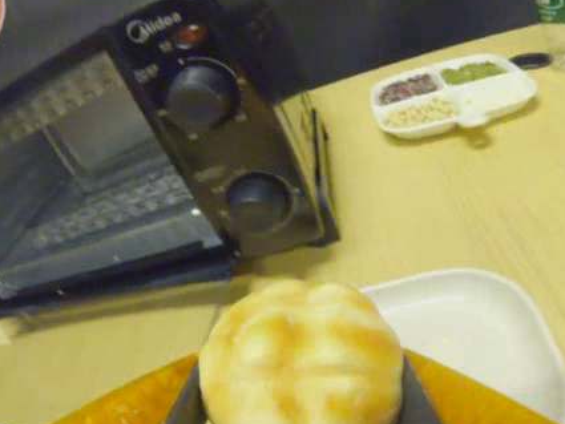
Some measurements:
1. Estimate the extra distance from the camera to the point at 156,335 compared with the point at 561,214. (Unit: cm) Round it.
6 centimeters
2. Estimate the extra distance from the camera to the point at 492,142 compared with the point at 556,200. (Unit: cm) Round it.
8 centimeters
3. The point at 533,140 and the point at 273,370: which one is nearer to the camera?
The point at 273,370
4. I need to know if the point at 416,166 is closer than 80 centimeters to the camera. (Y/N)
Y
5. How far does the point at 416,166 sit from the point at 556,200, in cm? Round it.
13 centimeters
